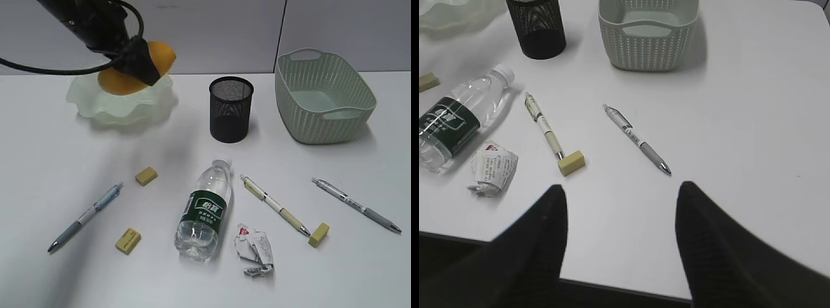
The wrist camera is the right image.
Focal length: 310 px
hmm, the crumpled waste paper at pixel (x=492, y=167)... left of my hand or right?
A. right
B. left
B
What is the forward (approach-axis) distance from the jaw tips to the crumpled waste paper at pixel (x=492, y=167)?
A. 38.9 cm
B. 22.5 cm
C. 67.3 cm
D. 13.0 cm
B
